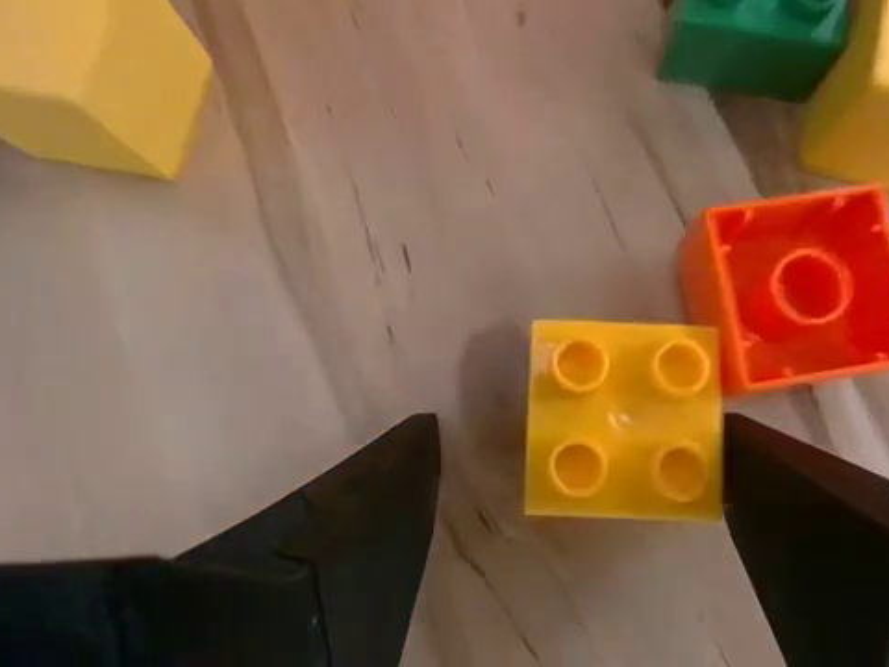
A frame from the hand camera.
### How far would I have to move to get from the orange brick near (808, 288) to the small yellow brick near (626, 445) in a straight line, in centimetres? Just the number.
4.3

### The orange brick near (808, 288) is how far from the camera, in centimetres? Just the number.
10.6

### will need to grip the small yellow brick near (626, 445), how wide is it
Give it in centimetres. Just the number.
3.2

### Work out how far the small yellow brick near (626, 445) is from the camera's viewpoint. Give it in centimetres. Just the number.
9.7

